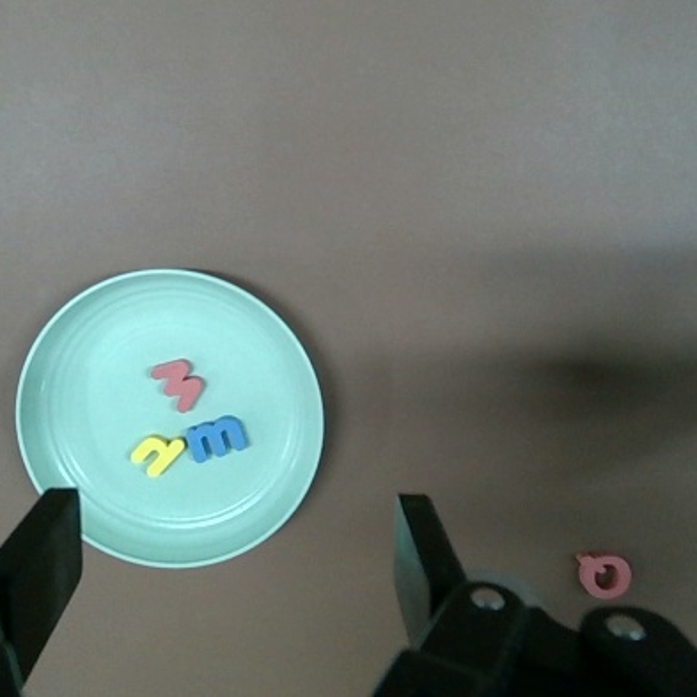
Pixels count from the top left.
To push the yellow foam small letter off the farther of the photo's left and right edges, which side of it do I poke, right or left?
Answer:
Left.
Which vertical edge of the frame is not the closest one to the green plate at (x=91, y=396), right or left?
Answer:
Right.
